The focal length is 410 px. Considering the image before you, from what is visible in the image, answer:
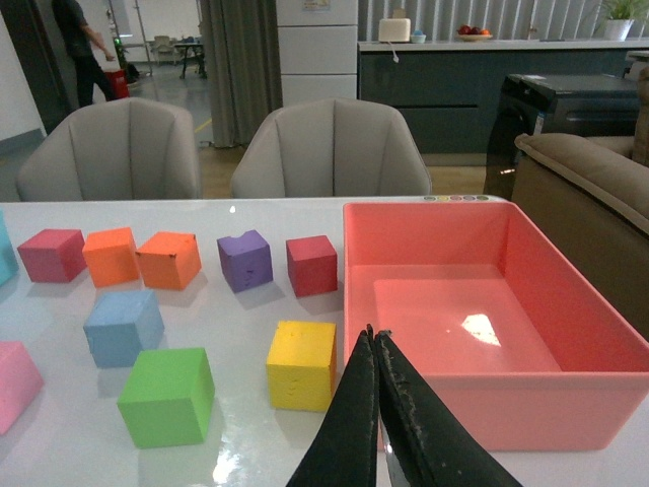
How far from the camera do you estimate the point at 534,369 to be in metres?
0.432

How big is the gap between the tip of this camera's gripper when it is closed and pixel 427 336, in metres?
0.410

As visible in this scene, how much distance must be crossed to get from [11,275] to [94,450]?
0.399 meters

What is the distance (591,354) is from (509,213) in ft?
0.798

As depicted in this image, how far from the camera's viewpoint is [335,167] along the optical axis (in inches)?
41.08

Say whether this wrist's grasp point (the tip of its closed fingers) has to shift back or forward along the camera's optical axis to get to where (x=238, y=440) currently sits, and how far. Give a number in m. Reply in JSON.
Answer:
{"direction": "forward", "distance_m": 0.270}

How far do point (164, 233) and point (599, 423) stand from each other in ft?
1.841

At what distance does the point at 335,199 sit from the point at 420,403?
2.612ft

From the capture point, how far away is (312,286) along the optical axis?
1.819ft

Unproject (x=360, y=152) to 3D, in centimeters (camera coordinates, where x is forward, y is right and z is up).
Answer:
(101.9, 8.9, 24.1)

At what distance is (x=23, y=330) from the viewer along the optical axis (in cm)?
51.4

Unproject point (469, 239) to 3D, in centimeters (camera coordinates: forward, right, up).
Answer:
(59.7, 21.3, 1.3)

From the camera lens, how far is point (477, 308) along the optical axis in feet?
1.728

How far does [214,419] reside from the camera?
391mm

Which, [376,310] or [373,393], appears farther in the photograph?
[376,310]

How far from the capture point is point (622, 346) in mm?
345

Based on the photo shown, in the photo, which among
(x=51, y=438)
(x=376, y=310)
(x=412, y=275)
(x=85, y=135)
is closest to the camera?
(x=51, y=438)

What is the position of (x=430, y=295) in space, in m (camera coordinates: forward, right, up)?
(0.554, 0.145, -0.065)

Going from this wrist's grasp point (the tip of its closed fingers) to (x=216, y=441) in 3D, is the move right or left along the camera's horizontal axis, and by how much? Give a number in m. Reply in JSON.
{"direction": "left", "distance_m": 0.108}

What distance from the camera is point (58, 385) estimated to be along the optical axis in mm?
432

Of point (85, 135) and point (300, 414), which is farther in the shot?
point (85, 135)

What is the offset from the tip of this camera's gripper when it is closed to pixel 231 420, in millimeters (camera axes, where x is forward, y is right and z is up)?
(289, -98, -144)

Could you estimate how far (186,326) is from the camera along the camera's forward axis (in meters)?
0.516

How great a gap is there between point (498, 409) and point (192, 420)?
25.5 cm

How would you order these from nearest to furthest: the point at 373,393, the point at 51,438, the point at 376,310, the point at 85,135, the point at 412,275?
1. the point at 373,393
2. the point at 51,438
3. the point at 376,310
4. the point at 412,275
5. the point at 85,135

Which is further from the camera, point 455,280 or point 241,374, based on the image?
point 455,280

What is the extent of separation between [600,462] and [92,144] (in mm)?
1150
